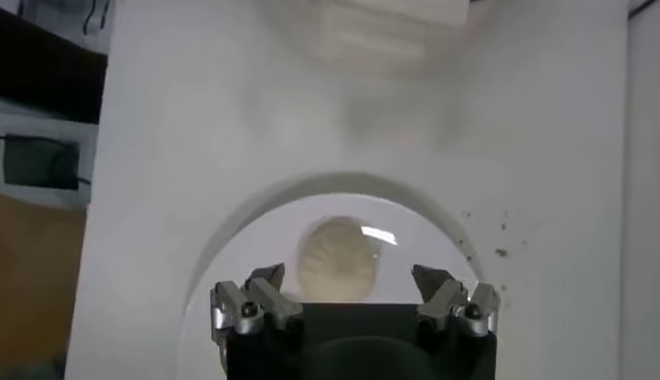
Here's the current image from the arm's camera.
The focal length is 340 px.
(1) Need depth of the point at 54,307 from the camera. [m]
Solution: 0.962 meters or so.
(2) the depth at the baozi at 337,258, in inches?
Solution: Looks like 13.6 inches.
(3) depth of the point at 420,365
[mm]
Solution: Approximately 123 millimeters.
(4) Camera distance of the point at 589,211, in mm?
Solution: It's roughly 389 millimeters from the lens.
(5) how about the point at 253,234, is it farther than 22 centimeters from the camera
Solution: Yes
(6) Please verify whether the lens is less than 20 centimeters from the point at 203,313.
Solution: No
